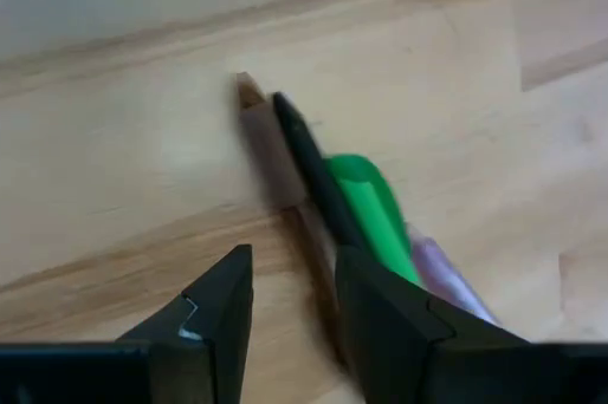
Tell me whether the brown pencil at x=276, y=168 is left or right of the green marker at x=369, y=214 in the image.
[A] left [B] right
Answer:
[A] left
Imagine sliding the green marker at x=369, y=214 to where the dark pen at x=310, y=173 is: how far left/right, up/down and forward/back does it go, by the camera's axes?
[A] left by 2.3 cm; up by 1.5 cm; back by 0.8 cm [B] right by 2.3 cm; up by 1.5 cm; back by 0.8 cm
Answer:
[A] left by 2.3 cm; up by 1.5 cm; back by 0.8 cm
